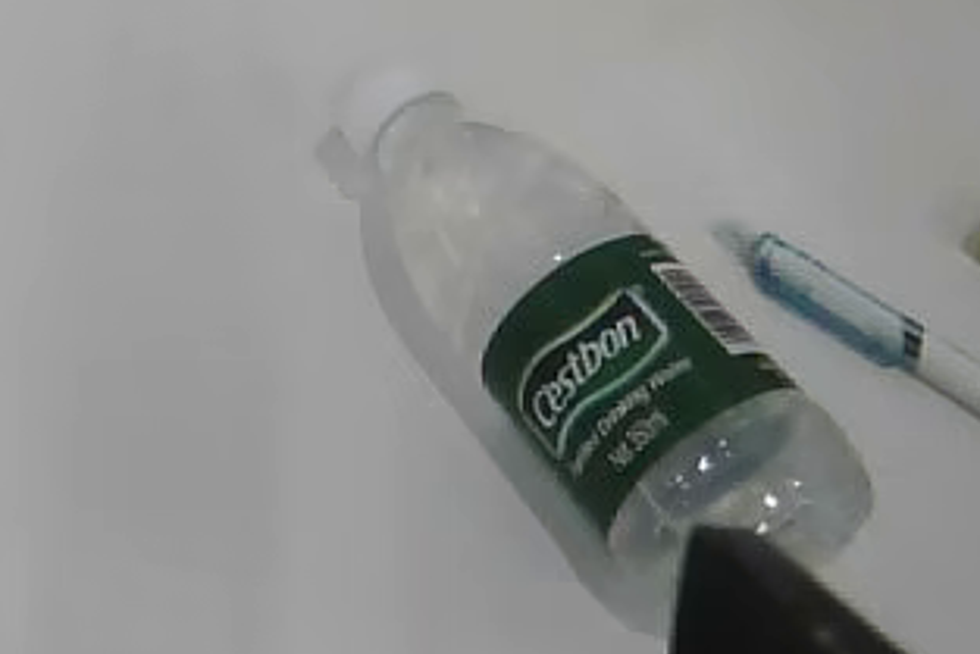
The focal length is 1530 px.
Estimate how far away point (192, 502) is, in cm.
39.6
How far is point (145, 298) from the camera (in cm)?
44.1
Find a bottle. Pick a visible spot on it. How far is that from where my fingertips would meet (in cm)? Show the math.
Where the fingertips would meet: at (309, 630), depth ≈ 12.0 cm
Bottle: at (643, 392), depth ≈ 35.1 cm
Ahead = object depth − fingertip depth = 35.1 − 12.0 = 23.1 cm
Right of the fingertips ≈ 8.0 cm
Down from the fingertips ≈ 0.6 cm
Straight-line distance = √(ahead² + right² + down²) = √(23.1² + 8.0² + 0.6²) = 24.5 cm
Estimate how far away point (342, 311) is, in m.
0.435
